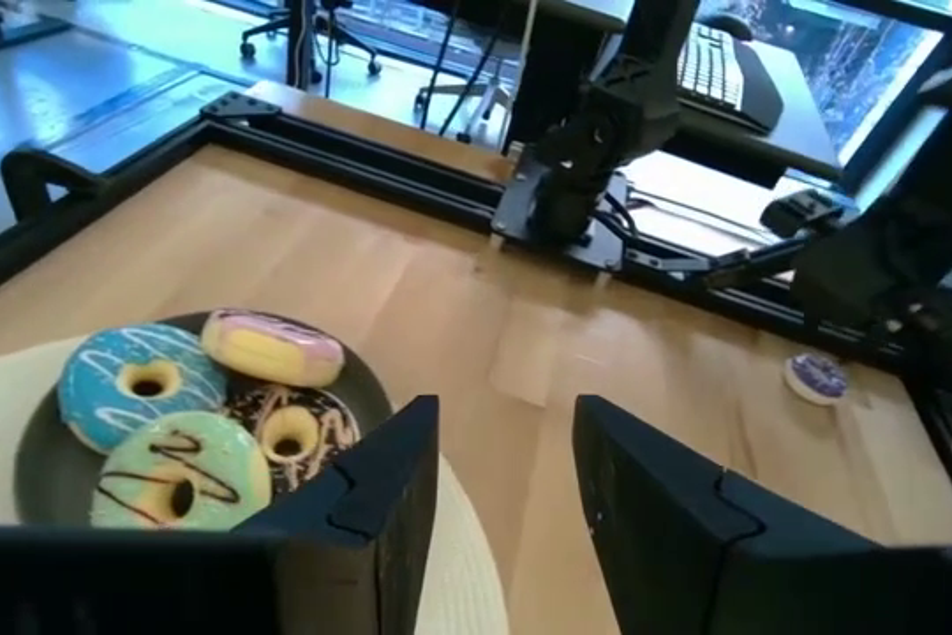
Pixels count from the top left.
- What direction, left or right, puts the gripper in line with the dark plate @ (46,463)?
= left
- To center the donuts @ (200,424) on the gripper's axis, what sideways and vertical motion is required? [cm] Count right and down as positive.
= -13, 8
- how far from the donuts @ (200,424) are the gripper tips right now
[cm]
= 20
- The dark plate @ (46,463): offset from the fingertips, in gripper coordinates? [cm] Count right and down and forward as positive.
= -21, 11, 15
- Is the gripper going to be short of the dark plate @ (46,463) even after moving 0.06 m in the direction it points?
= Yes.
